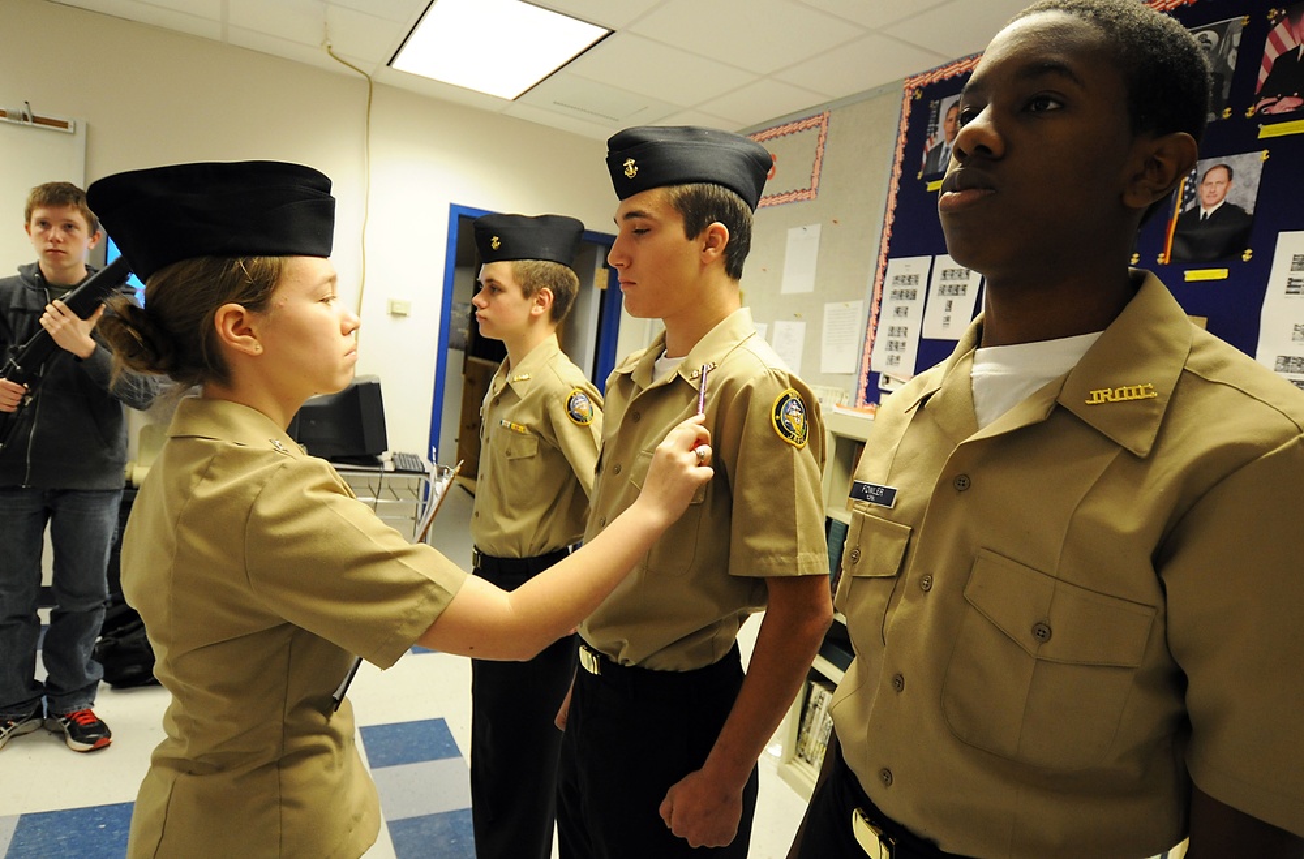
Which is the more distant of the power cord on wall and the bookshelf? The power cord on wall
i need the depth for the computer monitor 10.2 feet
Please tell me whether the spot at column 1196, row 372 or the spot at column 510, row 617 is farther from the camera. The spot at column 510, row 617
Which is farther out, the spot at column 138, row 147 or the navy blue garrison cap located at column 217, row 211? The spot at column 138, row 147
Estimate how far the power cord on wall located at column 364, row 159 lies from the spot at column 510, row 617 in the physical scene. 9.5 feet
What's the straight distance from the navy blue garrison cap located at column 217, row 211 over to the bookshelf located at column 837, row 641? 5.8 feet
